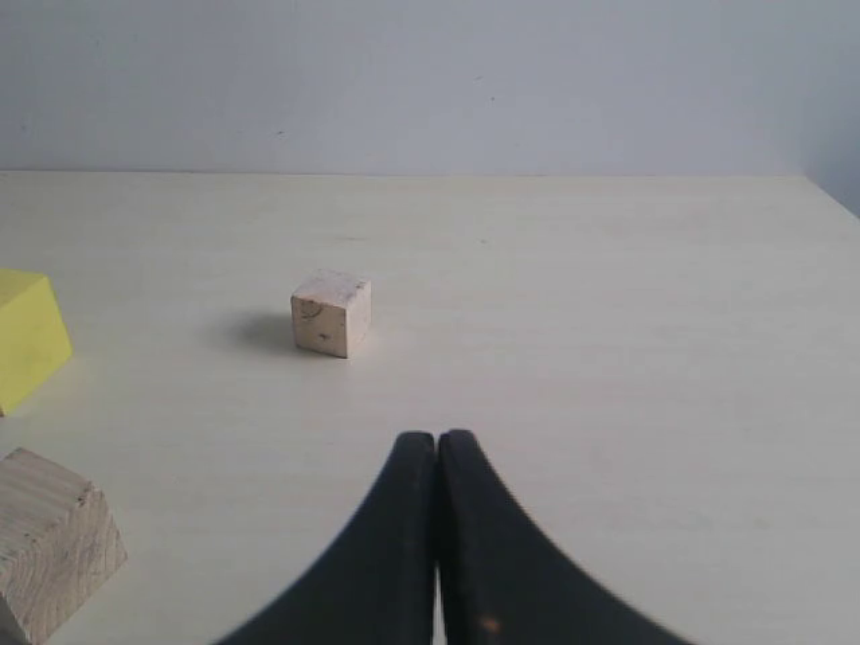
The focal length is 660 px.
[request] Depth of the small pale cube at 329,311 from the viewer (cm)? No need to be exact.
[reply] 42cm
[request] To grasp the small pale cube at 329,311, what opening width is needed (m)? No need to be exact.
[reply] 0.05m
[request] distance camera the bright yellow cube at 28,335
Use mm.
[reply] 394mm
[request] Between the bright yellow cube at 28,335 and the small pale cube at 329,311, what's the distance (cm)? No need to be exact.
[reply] 18cm
